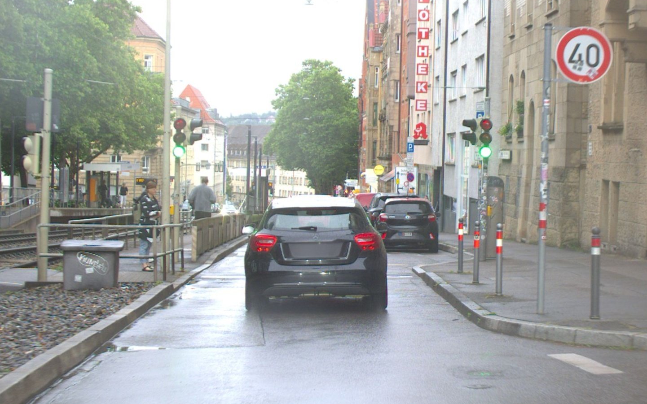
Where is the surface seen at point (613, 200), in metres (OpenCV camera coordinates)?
(6.32, -0.04, 33.47)

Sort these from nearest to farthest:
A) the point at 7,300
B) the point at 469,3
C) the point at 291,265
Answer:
the point at 291,265 < the point at 7,300 < the point at 469,3

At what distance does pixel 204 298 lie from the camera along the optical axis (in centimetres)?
2199

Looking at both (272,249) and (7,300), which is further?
(7,300)

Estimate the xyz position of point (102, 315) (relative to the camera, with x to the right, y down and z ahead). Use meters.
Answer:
(-2.60, 1.33, 18.09)

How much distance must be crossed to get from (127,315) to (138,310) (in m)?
0.39

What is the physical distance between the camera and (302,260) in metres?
18.1

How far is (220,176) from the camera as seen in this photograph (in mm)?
42791

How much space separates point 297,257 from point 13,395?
8192 millimetres

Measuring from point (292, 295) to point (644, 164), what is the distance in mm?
14249

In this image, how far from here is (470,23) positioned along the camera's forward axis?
228 ft

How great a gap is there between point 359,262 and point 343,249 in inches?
11.7

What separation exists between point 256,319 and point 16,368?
19.1ft

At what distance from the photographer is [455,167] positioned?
76.9 metres

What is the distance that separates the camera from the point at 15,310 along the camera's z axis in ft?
62.0

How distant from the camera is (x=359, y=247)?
18.2 m

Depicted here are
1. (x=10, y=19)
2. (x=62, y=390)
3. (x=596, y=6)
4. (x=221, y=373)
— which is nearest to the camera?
(x=62, y=390)

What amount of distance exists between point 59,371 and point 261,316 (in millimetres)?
6734

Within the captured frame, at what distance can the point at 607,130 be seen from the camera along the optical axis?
34.5 meters

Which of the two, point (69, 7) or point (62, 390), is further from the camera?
point (69, 7)

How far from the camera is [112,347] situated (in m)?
14.7

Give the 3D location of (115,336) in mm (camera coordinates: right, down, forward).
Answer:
(-2012, 1295, 14891)
